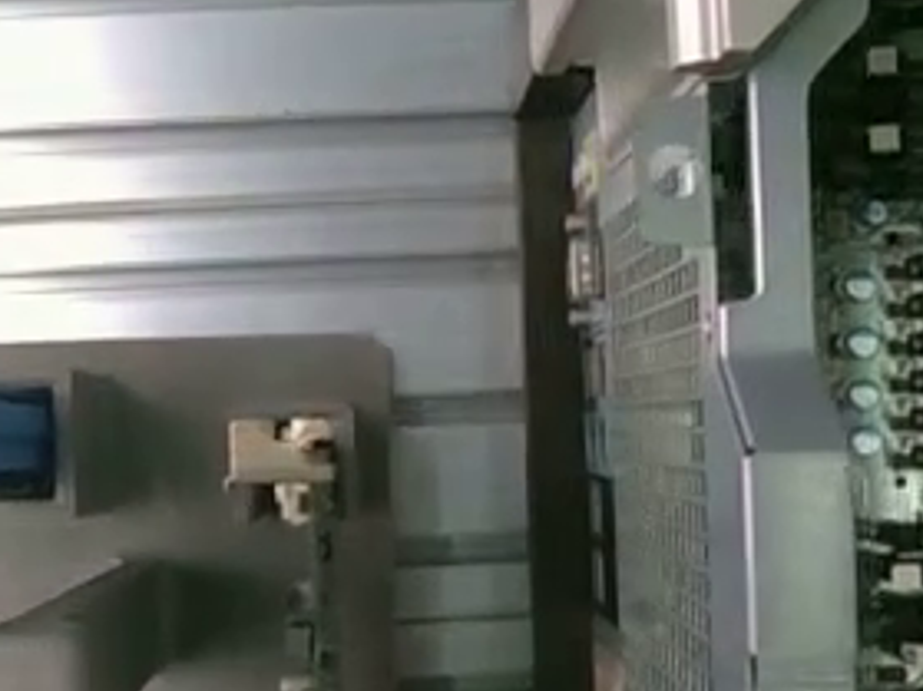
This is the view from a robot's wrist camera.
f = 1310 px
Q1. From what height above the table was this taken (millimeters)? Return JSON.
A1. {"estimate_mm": 367}

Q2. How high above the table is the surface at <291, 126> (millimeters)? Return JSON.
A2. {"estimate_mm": 0}

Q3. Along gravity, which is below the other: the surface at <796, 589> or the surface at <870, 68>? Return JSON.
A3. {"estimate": "surface at <870, 68>"}

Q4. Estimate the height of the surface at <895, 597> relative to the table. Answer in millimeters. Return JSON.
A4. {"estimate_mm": 23}

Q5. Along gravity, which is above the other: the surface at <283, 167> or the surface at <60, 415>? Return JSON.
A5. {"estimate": "surface at <60, 415>"}

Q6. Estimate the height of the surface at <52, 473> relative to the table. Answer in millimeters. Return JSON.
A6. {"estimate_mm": 44}

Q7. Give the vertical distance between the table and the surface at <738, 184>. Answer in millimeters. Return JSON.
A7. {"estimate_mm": 149}

